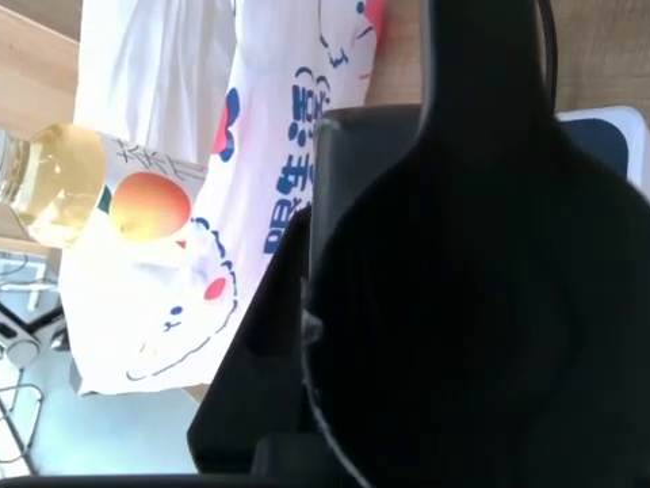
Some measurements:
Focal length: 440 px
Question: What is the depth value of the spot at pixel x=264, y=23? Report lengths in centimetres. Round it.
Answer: The spot at pixel x=264, y=23 sits about 20 cm away.

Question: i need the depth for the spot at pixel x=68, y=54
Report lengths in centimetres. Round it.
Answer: About 63 cm.

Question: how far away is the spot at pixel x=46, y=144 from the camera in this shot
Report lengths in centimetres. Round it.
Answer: That's 24 cm.

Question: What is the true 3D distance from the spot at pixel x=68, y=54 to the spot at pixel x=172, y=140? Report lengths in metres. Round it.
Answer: Around 0.41 m, point to point.

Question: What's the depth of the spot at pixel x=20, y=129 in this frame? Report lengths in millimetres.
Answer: 621 mm or so.

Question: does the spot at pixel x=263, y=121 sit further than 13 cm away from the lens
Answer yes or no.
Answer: yes

